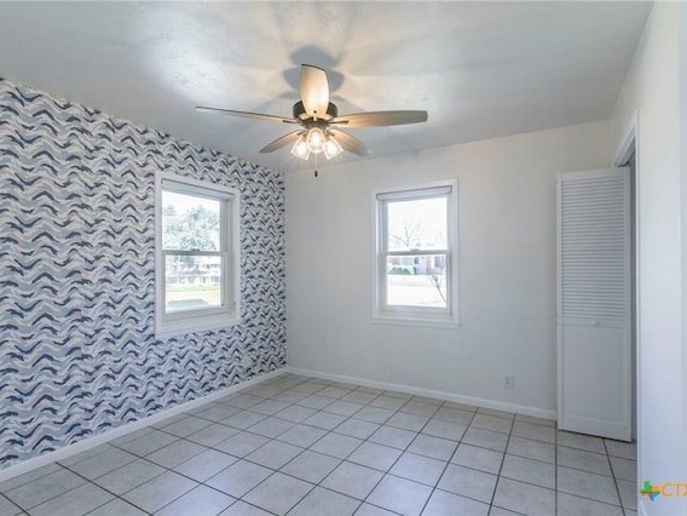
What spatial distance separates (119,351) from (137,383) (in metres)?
0.34

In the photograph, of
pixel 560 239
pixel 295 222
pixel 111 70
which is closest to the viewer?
pixel 111 70

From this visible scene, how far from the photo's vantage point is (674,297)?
131 cm

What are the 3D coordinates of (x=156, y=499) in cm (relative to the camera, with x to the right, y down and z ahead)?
(-110, 143, 212)

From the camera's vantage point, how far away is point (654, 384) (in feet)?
5.15

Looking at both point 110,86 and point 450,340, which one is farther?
point 450,340

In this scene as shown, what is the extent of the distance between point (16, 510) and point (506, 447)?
3116 mm

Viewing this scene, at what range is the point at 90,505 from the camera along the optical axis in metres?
2.08

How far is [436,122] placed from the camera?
295 cm

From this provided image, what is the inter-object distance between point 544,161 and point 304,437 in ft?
10.3

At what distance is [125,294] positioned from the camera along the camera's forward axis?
9.80 feet

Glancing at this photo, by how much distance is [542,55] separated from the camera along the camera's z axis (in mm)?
1988

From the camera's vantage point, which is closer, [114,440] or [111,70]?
[111,70]

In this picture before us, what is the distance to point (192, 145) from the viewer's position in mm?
3532

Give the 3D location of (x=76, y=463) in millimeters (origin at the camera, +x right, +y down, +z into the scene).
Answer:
(-1867, 1441, 2535)

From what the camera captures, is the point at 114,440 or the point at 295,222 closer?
the point at 114,440

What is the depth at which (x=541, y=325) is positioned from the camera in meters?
3.09

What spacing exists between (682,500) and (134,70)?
3.42 meters

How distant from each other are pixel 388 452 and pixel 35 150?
328cm

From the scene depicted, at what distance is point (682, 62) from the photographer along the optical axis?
1243mm

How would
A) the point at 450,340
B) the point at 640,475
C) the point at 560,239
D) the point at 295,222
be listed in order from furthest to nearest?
1. the point at 295,222
2. the point at 450,340
3. the point at 560,239
4. the point at 640,475

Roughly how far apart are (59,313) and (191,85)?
6.12ft

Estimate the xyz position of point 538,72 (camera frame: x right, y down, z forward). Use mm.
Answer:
(1237, -1171, 2169)
